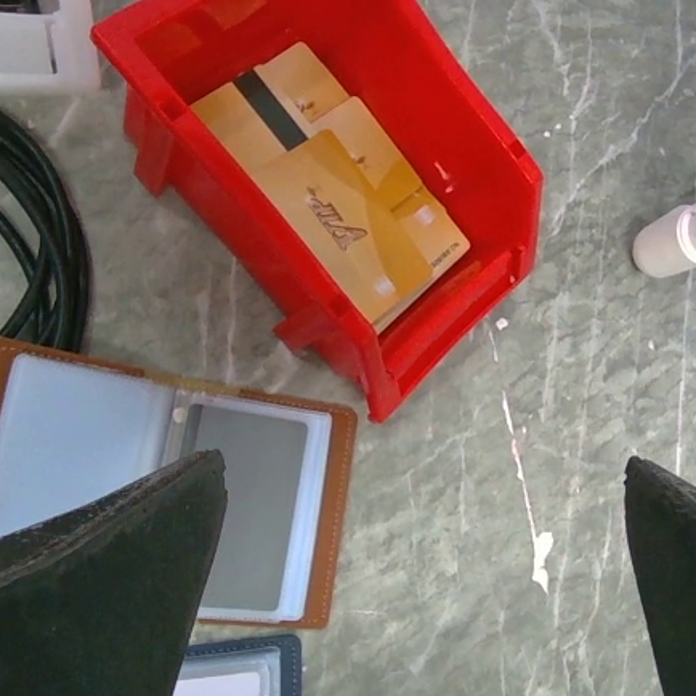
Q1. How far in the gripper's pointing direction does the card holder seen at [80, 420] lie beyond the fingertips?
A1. 8 centimetres.

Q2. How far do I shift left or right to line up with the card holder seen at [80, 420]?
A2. Left: 14 centimetres.

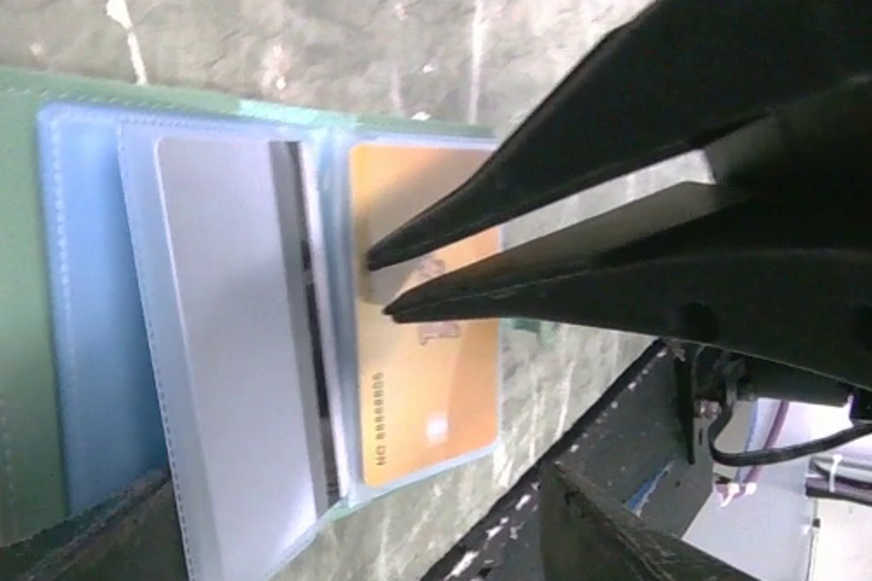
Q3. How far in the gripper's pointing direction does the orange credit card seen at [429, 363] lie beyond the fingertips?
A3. 5 centimetres.

